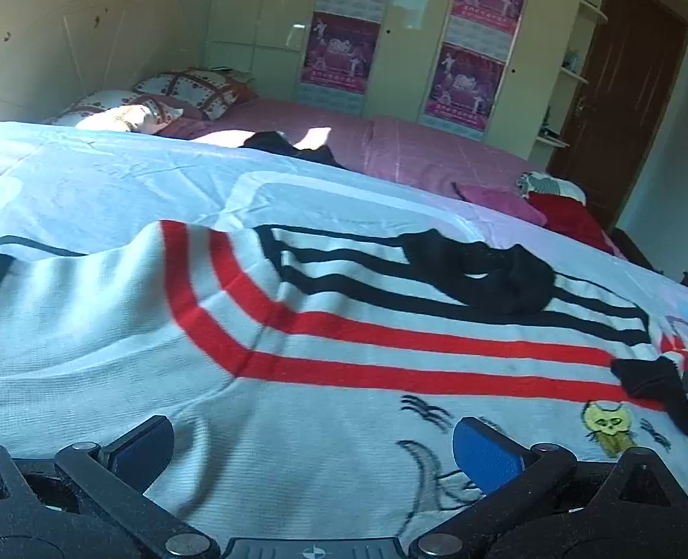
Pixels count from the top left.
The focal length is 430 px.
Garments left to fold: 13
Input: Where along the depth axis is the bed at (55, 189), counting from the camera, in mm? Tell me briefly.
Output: Roughly 287 mm from the viewpoint.
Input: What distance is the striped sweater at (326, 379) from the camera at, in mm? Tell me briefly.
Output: Depth: 199 mm.
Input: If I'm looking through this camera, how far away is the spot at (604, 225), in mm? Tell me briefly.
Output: 3110 mm.
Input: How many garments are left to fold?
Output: 13 garments
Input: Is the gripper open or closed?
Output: The gripper is open, with its two fingers wide apart.
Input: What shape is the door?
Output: The door is a tall rectangle.
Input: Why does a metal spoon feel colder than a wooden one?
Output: Metal conducts heat away from your hand faster than wood does.
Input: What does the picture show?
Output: A pale sweater with red and black stripes lies spread out in front of an open gripper, with pink bedding, pillows, cupboards and a brown door behind it.
